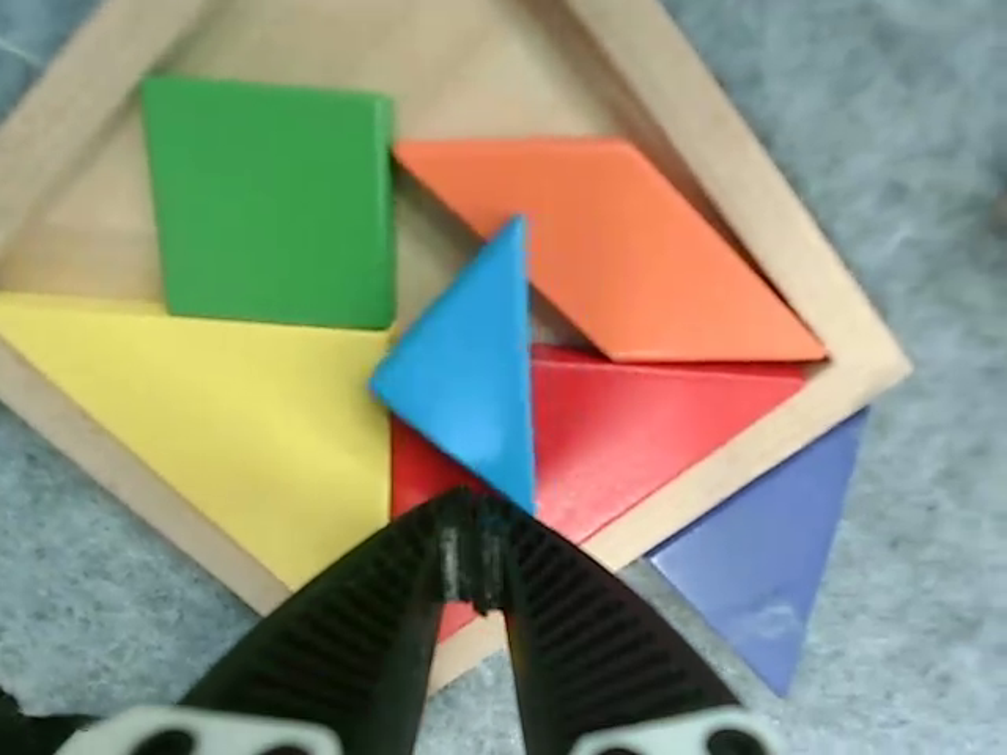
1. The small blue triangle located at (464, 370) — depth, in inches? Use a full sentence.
The estimated depth of the small blue triangle located at (464, 370) from the camera is 4.3in.
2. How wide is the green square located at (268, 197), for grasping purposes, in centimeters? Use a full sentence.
From the image, the width of the green square located at (268, 197) is estimated at 3.5cm.
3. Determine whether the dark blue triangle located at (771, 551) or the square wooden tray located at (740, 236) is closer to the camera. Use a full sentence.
Between the dark blue triangle located at (771, 551) and the square wooden tray located at (740, 236), the one that comes first in depth is the square wooden tray.
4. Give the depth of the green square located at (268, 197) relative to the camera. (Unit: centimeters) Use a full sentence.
The distance from the camera to the green square located at (268, 197) is 10.6cm.
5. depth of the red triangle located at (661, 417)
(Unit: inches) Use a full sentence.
Relative to the camera, the red triangle located at (661, 417) sits at a depth of 4.6in.
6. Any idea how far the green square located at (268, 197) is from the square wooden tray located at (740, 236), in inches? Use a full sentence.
The direct distance between the green square located at (268, 197) and the square wooden tray located at (740, 236) works out to 2.8in.
